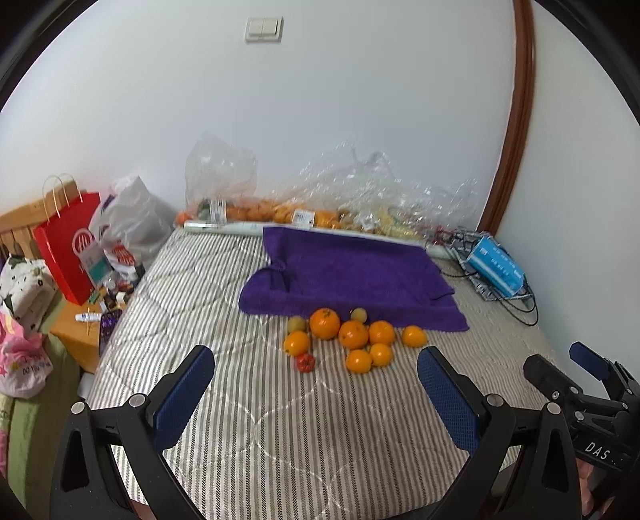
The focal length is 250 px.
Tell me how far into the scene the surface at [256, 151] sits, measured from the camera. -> Roughly 55.9 cm.
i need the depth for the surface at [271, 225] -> Its depth is about 52.4 cm.
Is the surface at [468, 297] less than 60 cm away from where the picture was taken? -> yes
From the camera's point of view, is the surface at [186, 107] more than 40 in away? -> no
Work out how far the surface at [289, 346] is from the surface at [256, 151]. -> ~49.8 cm
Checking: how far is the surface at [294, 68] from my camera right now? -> Somewhere near 43.1 cm.
